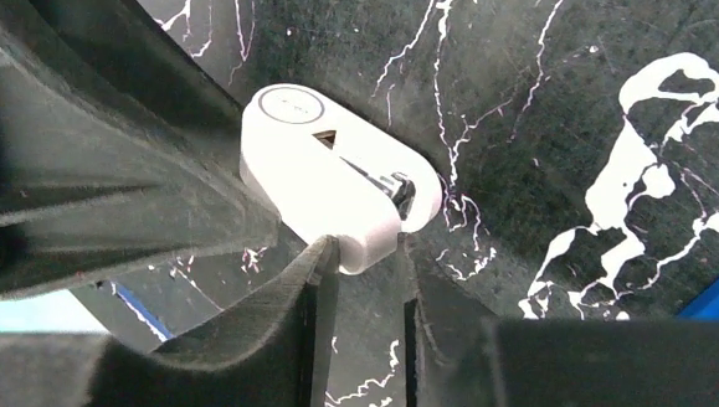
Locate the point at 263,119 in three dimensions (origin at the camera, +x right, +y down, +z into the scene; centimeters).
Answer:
(-2.9, -2.5, 16.5)

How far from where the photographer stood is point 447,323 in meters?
0.083

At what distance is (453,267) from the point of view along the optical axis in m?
0.179

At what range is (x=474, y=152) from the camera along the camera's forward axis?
0.509 ft

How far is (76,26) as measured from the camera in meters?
0.131

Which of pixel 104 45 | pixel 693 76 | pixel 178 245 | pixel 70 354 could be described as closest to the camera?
pixel 70 354

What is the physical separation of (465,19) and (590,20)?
33 mm

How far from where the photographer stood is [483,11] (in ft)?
0.446

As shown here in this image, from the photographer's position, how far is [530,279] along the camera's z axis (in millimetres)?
162

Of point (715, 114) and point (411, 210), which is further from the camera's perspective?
point (411, 210)

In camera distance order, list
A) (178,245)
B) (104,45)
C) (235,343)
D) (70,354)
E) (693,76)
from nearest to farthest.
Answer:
1. (70,354)
2. (235,343)
3. (693,76)
4. (104,45)
5. (178,245)

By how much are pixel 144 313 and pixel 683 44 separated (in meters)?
0.334

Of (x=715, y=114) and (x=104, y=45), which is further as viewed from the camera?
(x=104, y=45)

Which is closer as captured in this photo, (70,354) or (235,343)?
(70,354)

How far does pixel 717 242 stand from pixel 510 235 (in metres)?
0.054

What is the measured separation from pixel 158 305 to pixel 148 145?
0.738 ft

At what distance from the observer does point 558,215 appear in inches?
5.79

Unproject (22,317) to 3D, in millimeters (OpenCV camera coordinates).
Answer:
(-317, 107, 530)

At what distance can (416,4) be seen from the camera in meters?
0.146

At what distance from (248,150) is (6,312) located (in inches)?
20.68

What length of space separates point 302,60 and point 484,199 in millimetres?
77

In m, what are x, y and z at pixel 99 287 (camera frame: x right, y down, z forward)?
(-0.175, 0.056, 0.377)

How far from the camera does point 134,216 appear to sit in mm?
152
